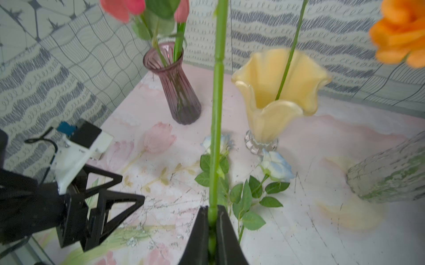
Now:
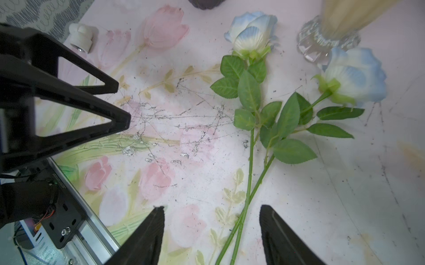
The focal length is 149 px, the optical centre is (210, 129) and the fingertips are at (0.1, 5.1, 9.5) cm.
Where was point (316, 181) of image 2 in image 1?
[275, 240]
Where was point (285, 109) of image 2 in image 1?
[244, 190]
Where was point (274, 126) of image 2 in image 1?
[240, 202]
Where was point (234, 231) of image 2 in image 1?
out of view
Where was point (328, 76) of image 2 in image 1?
[263, 166]
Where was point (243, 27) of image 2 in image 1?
[210, 142]
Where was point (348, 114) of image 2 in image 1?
[280, 188]
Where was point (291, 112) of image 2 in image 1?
[247, 192]
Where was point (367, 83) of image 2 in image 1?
[282, 171]
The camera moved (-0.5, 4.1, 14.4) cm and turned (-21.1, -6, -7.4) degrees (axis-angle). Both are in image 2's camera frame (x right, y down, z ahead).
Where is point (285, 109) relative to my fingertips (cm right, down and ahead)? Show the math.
Same point in image 1: (244, 190)
Lens distortion: small
With the camera's turn undone = (244, 190) rotated by (21.1, 6, 7.4) degrees = (253, 137)
Disparity in x = 253 − 285 = -32 px
Pixels from centre = 253 − 210 = 43 px
Depth = (focal length × move right − pixels from centre × move ahead) / disparity = (149 × (-0.5) − 43 × 14.4) / (-32) = (-74.5 − 619.2) / (-32) = -693.7 / (-32) = 21.7 cm
Right of the camera ≈ 11.0 cm
Down from the camera ≈ -2.7 cm
From the fingertips = (right, down, depth) − fingertips = (11.0, -2.7, 21.7) − (0.1, 5.1, 9.5) = (10.9, -7.8, 12.2) cm
Would the fingertips close on that exact spot? no
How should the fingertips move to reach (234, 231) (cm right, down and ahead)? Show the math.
Same point in image 1: out of view, so can't triangulate
Depth by eye ≈ 22.6 cm
Right of the camera ≈ 3.6 cm
Down from the camera ≈ 14.5 cm
From the fingertips = (right, down, depth) − fingertips = (3.6, 14.5, 22.6) − (0.1, 5.1, 9.5) = (3.5, 9.4, 13.1) cm
Would the fingertips close on that exact spot? no
